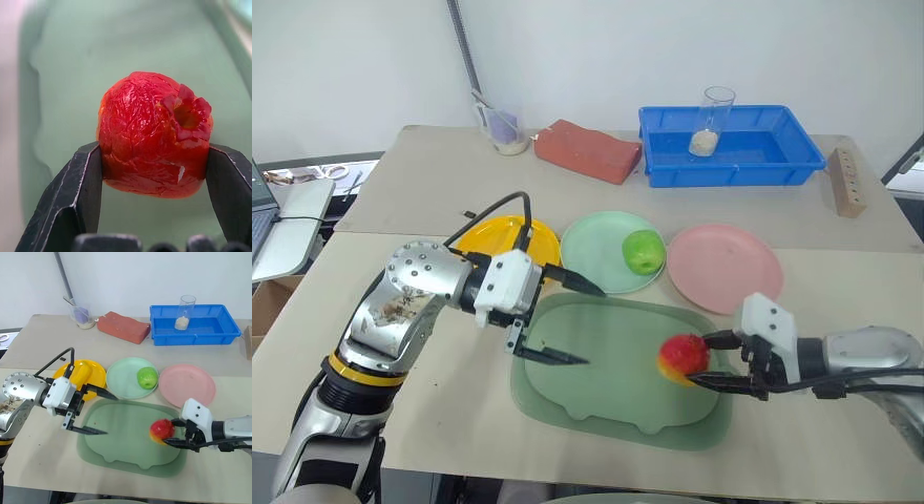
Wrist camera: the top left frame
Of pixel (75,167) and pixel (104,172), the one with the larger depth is pixel (104,172).
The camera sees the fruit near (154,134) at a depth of 8 cm.
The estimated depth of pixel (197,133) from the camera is 8 cm.
